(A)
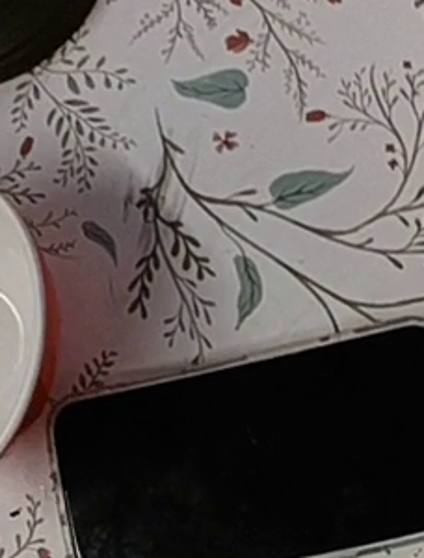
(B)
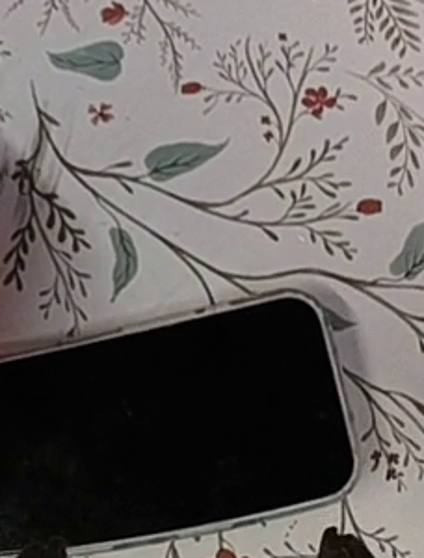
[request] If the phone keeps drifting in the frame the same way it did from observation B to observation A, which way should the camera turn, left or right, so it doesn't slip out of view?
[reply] right
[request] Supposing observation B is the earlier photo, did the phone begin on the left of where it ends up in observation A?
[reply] yes
